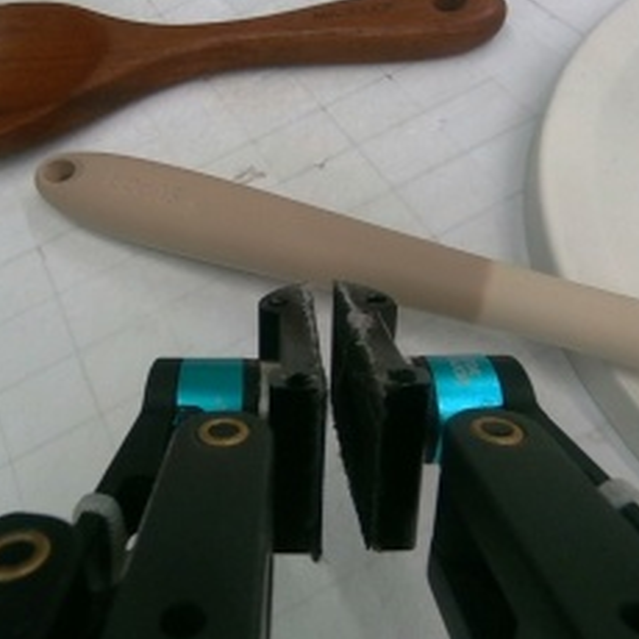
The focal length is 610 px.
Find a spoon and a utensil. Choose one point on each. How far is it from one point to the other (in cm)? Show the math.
Spoon: pixel (9, 70), depth ≈ 20.9 cm
Utensil: pixel (162, 206), depth ≈ 15.6 cm
Gap across the image ≈ 8.4 cm
Depth gap = 20.9 − 15.6 = 5.3 cm
Straight-line distance = √(gap across the image² + depth gap²) = √(8.4² + 5.3²) = 9.9 cm
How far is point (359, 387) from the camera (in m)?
0.080
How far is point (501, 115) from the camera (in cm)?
17.3
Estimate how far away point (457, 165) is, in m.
0.167
